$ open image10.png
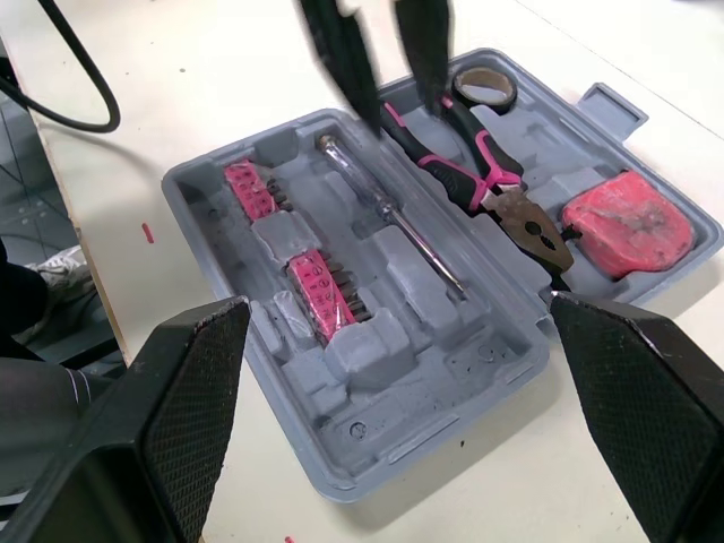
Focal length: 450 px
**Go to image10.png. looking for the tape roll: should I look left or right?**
right

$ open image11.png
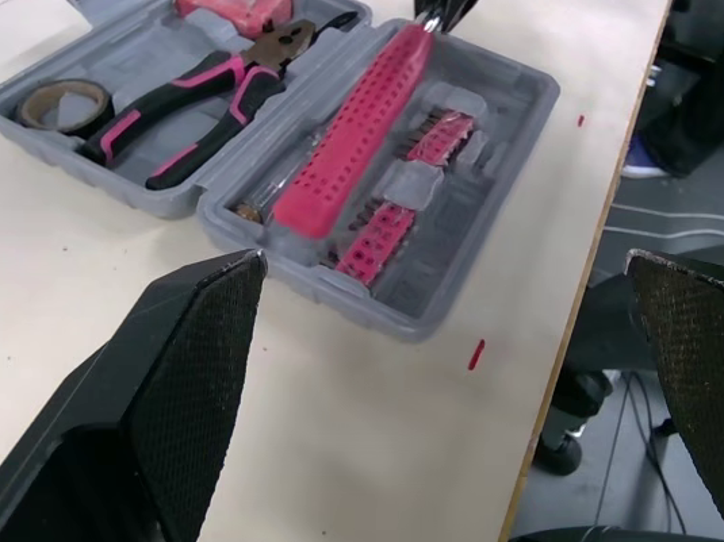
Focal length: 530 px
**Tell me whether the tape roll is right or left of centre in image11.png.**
left

